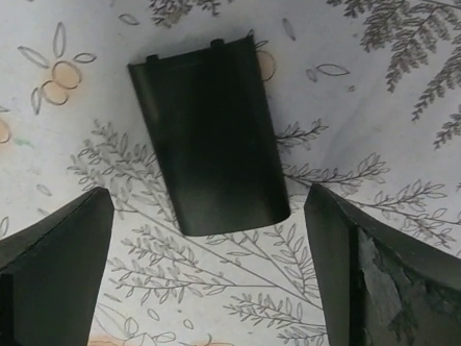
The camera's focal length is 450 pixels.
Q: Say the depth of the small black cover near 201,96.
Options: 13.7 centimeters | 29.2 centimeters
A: 13.7 centimeters
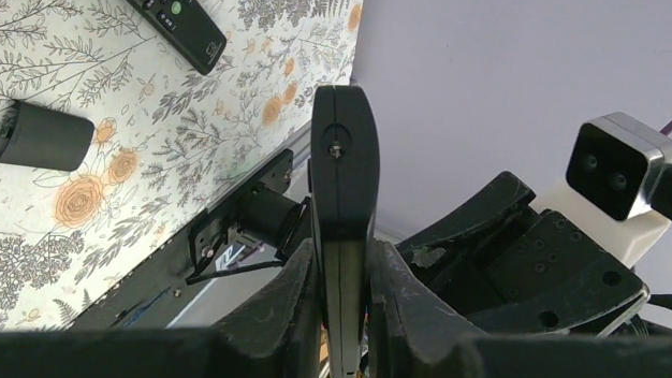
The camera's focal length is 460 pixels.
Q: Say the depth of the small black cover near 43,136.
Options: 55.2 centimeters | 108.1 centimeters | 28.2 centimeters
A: 28.2 centimeters
